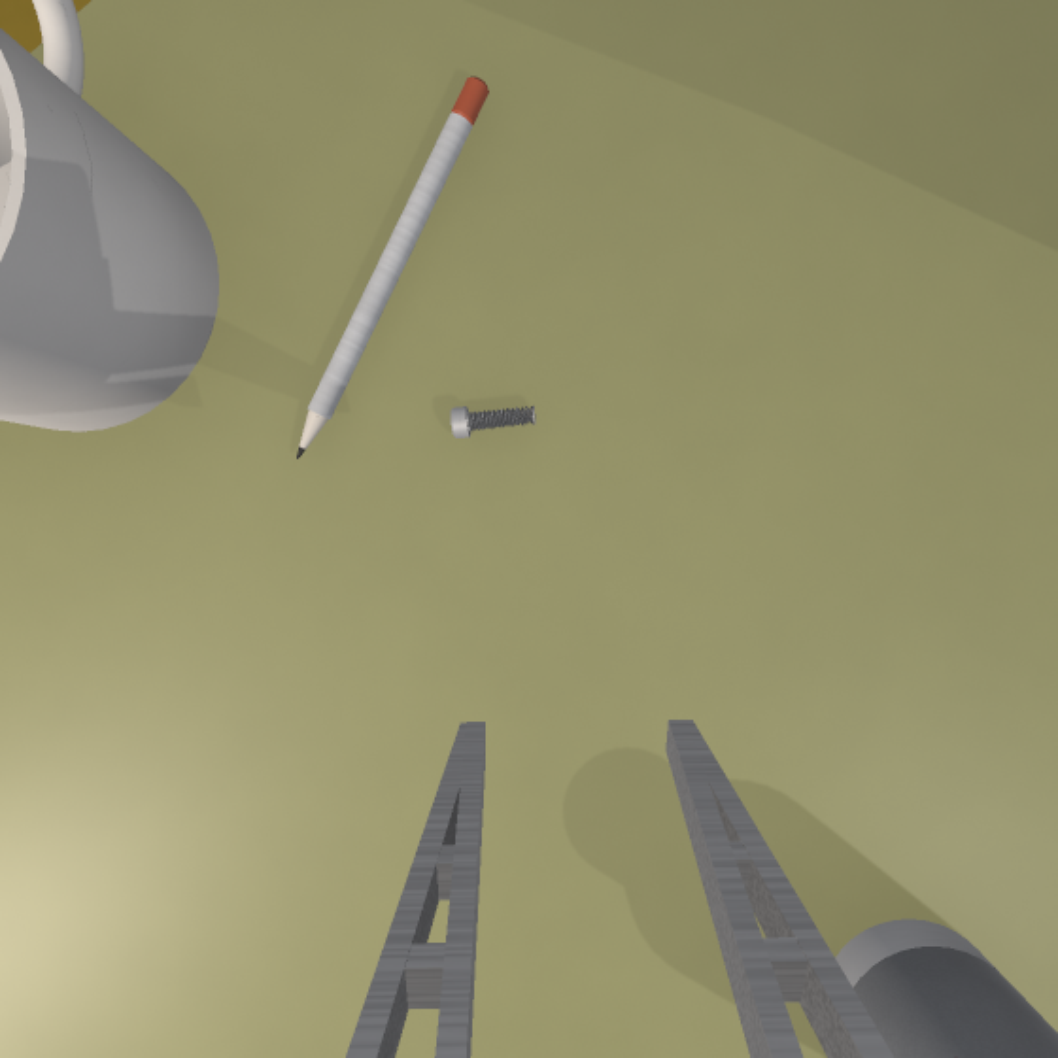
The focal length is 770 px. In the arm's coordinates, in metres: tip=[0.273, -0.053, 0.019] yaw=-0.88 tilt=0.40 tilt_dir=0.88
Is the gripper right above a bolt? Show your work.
Bolt: at (488, 420)
Spot straight below the gripper: (575, 641)
Gap right in the picture ~ -0.025 m
Gap up in the picture ~ 0.066 m
Picture right, in the arm's axes = (cos(yaw), sin(yaw)) = (cos(-0.88), sin(-0.88)) = (0.637, -0.771)
Picture up, in the arm's axes = (-sin(yaw), cos(yaw)) = (0.771, 0.637)
Move = gap right * picture right + gap up * picture up = -0.025 * (0.637, -0.771) + 0.066 * (0.771, 0.637) = (0.035, 0.061) m
Goal = tip + move = (0.273, -0.053) + (0.035, 0.061) = (0.308, 0.008) m
Length of the move = sqrt(0.035**2 + 0.061**2) = 0.070 m
Lined up (within 0.02 m)? 0.070 >= 0.02, so no
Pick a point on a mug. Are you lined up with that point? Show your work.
Mug: at (89, 252)
Spot straight below the gripper: (575, 641)
Gap right in the picture ~ -0.112 m
Gap up in the picture ~ 0.099 m
Picture right, in the arm's axes = (cos(yaw), sin(yaw)) = (cos(-0.88), sin(-0.88)) = (0.637, -0.771)
Picture up, in the arm's axes = (-sin(yaw), cos(yaw)) = (0.771, 0.637)
Move = gap right * picture right + gap up * picture up = -0.112 * (0.637, -0.771) + 0.099 * (0.771, 0.637) = (0.005, 0.149) m
Goal = tip + move = (0.273, -0.053) + (0.005, 0.149) = (0.278, 0.096) m
Length of the move = sqrt(0.005**2 + 0.149**2) = 0.149 m
Lined up (within 0.02 m)? 0.149 >= 0.02, so no
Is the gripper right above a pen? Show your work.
Pen: at (393, 257)
Spot straight below the gripper: (575, 641)
Gap right in the picture ~ -0.054 m
Gap up in the picture ~ 0.116 m
Picture right, in the arm's axes = (cos(yaw), sin(yaw)) = (cos(-0.88), sin(-0.88)) = (0.637, -0.771)
Picture up, in the arm's axes = (-sin(yaw), cos(yaw)) = (0.771, 0.637)
Move = gap right * picture right + gap up * picture up = -0.054 * (0.637, -0.771) + 0.116 * (0.771, 0.637) = (0.055, 0.116) m
Goal = tip + move = (0.273, -0.053) + (0.055, 0.116) = (0.328, 0.063) m
Length of the move = sqrt(0.055**2 + 0.116**2) = 0.128 m
Lined up (within 0.02 m)? 0.128 >= 0.02, so no
